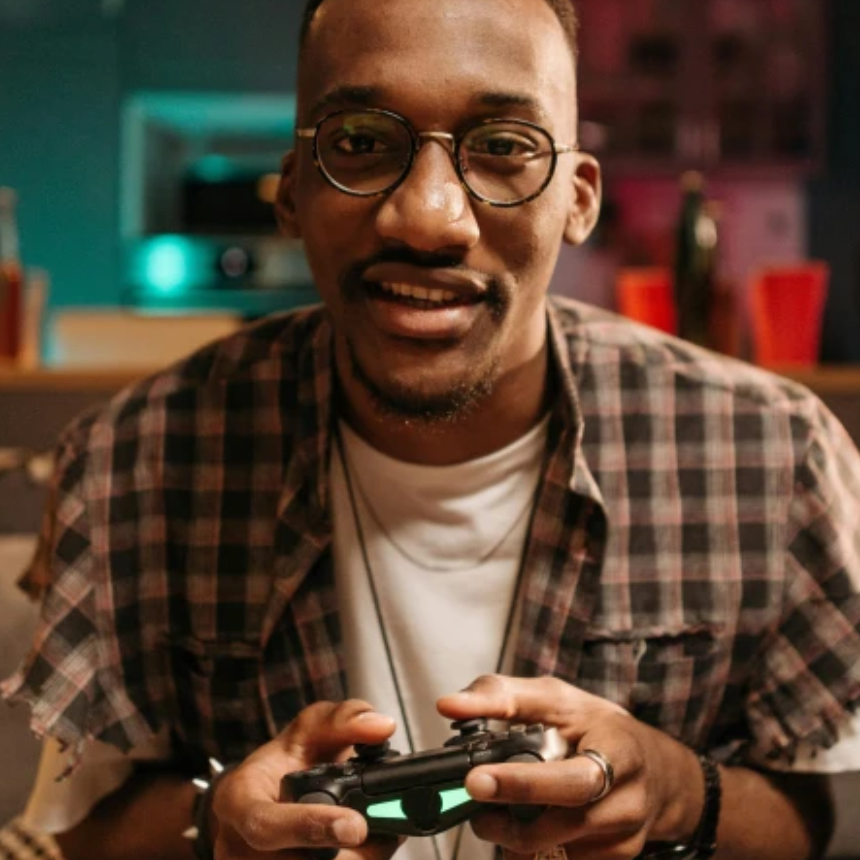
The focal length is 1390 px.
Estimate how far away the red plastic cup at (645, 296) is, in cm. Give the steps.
Opposite edges: (660, 267), (660, 331)
Real span ≈ 12.1 cm
Apparent span = 331 - 267 = 64 px
Distance from the camera = focal length * real span / apparent span = 1390 * 12.1 / 64 = 262.8 cm
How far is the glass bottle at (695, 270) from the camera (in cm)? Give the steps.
Opposite edges: (697, 172), (693, 343)
Real span ≈ 30.1 cm
Apparent span = sqrt((697 - 693)^2 + (343 - 172)^2) = 171 px
Distance from the camera = focal length * real span / apparent span = 1390 * 30.1 / 171 = 244.7 cm
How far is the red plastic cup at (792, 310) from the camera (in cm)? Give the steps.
Opposite edges: (788, 265), (788, 370)
Real span ≈ 20.4 cm
Apparent span = 370 - 265 = 105 px
Distance from the camera = focal length * real span / apparent span = 1390 * 20.4 / 105 = 270.1 cm
